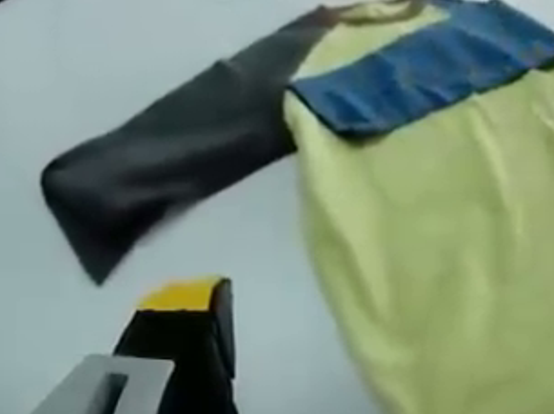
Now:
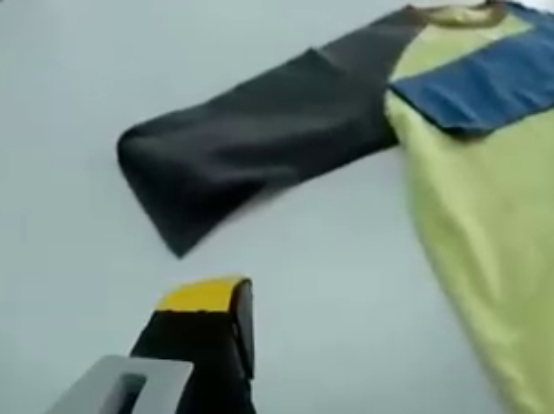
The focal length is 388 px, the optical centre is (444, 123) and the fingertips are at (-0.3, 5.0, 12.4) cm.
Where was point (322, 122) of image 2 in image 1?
[225, 134]
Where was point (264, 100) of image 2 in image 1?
[173, 118]
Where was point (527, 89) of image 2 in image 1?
[433, 83]
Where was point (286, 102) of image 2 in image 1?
[193, 117]
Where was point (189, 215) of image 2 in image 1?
[105, 241]
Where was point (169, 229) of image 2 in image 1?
[88, 257]
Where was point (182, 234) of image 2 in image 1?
[100, 261]
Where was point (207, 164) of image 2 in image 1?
[118, 188]
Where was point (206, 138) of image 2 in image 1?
[118, 163]
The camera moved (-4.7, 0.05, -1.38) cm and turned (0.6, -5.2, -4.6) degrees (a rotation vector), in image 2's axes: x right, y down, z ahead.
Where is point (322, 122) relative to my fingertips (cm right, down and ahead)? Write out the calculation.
Same point in image 1: (225, 134)
Lens distortion: too large to triangulate
Depth by eye ≈ 25.9 cm
Right of the camera ≈ -8.4 cm
Down from the camera ≈ 0.0 cm
Offset = (right, down, depth) - fingertips = (-8.4, 0.0, 25.9) - (-0.3, 5.0, 12.4) = (-8.1, -5.0, 13.5) cm
Between the fingers? no
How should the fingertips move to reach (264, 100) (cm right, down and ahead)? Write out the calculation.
Same point in image 1: (173, 118)
Lens distortion: too large to triangulate
Depth by eye ≈ 27.1 cm
Right of the camera ≈ -13.7 cm
Down from the camera ≈ -1.7 cm
Offset = (right, down, depth) - fingertips = (-13.7, -1.7, 27.1) - (-0.3, 5.0, 12.4) = (-13.4, -6.7, 14.7) cm
Between the fingers? no
